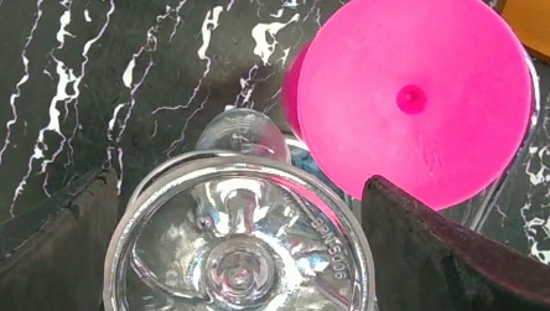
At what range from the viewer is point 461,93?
180 mm

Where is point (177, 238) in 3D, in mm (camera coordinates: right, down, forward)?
(-27, 22, 146)

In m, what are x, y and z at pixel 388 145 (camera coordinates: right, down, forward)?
(0.037, -0.003, 0.181)

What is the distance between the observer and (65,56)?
1.553 ft

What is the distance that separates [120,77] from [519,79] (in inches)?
15.02

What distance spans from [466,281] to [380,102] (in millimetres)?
109

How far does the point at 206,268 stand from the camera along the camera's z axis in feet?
0.48

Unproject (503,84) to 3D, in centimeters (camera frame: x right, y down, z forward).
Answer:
(7.5, -2.3, 17.8)

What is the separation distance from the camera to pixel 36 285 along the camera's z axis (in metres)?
0.07

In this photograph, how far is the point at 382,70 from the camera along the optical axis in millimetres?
179

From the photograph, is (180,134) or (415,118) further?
(180,134)

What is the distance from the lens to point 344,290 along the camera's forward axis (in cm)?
14.7

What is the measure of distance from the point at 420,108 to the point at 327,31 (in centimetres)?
4.0

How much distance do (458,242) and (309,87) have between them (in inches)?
3.64

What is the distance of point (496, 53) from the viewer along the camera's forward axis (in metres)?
0.18

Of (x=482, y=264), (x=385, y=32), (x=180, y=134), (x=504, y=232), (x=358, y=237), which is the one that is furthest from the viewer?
(x=504, y=232)

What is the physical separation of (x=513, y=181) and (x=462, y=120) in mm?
427

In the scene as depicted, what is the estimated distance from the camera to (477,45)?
0.18m

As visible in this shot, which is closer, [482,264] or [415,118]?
[482,264]

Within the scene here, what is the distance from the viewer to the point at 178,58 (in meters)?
0.49

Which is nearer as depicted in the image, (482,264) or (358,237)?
(482,264)

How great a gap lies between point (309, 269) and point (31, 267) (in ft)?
0.27

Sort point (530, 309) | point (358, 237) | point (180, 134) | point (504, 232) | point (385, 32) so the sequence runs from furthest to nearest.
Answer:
point (504, 232)
point (180, 134)
point (385, 32)
point (358, 237)
point (530, 309)
